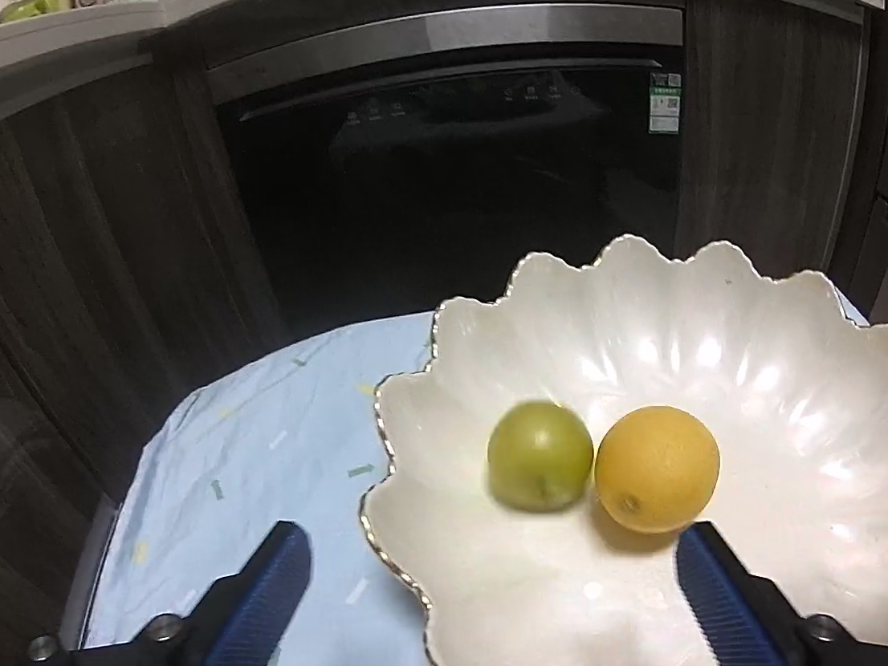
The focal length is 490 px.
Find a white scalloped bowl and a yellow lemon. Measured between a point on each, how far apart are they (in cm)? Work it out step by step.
White scalloped bowl: pixel (559, 619), depth ≈ 18.9 cm
Yellow lemon: pixel (657, 460), depth ≈ 18.8 cm
Gap across the image ≈ 7.7 cm
Depth gap = 18.9 - 18.8 = 0.1 cm
Distance = √(gap across the image² + depth gap²) = √(7.7² + 0.1²) = 7.7 cm
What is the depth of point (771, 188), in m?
0.625
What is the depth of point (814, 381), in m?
0.248
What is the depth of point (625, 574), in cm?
20.6
